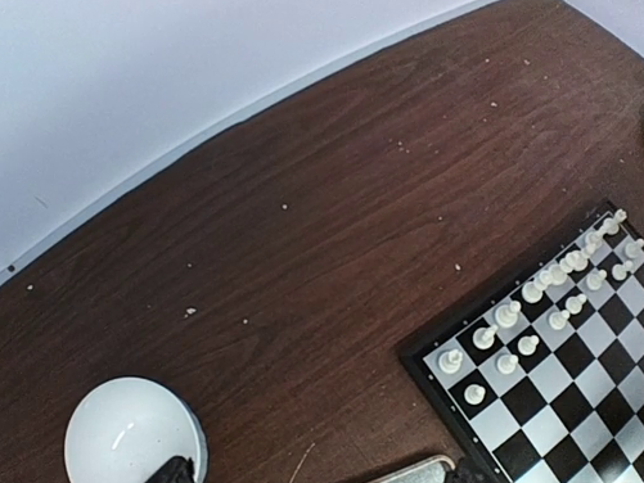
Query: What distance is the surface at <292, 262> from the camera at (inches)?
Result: Around 15.9 inches.
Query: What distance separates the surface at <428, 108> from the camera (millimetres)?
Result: About 483 millimetres from the camera.
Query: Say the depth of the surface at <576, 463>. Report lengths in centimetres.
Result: Somewhere near 27.9 centimetres.
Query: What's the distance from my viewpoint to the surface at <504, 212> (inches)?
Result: Looks like 16.2 inches.
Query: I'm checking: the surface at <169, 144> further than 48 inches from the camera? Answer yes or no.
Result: No.
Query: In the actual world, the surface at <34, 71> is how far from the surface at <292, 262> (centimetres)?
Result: Just about 31.3 centimetres.
